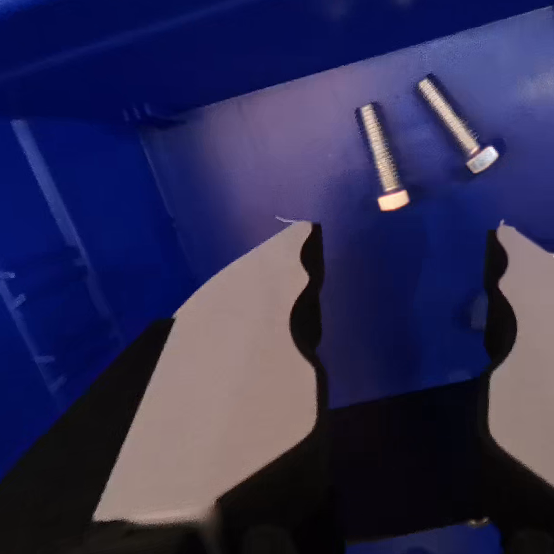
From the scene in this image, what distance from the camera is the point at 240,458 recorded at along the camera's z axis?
0.072 metres

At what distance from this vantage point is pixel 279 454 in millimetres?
71

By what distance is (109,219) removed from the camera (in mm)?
181

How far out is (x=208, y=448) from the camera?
75 millimetres

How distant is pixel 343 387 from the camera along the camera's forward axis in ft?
0.706

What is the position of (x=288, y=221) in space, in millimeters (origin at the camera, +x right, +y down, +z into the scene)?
(6, -21, 201)

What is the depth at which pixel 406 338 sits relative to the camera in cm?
20.2

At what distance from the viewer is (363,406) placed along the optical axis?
0.210 metres

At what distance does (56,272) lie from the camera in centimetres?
16.0

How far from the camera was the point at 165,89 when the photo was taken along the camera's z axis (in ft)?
0.543
